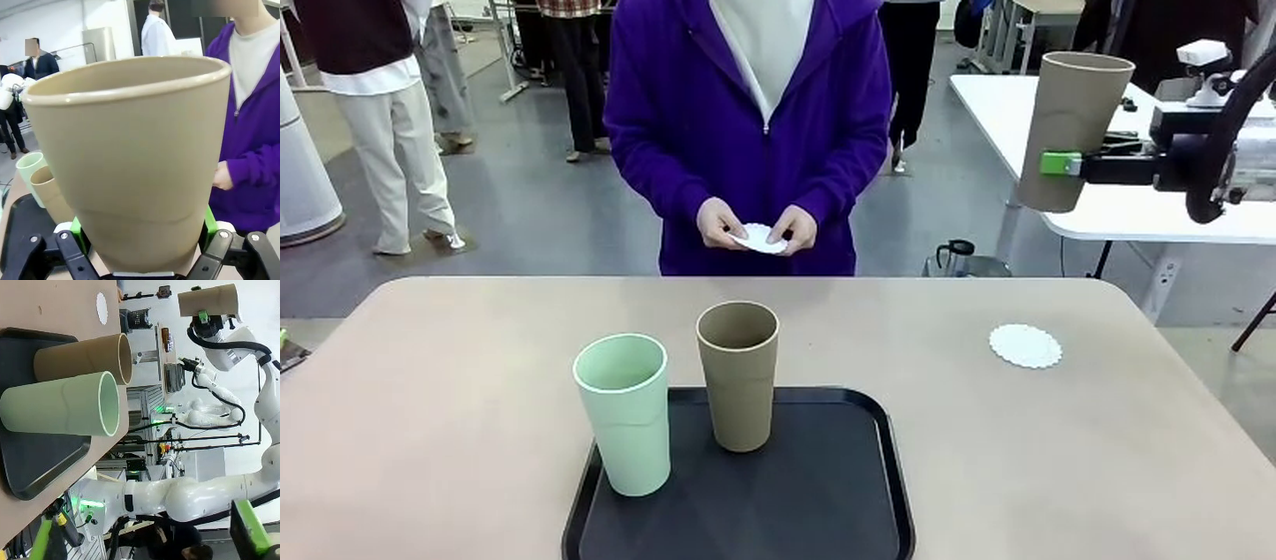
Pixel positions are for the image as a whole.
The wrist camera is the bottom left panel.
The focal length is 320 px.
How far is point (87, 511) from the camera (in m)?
0.962
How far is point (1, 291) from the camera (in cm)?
43.0
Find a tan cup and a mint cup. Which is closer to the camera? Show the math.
Tan cup: at (81, 358), depth ≈ 50.1 cm
Mint cup: at (55, 409), depth ≈ 39.4 cm
Compare the depths: 39.4 < 50.1
Closer: mint cup
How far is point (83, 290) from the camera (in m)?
0.780
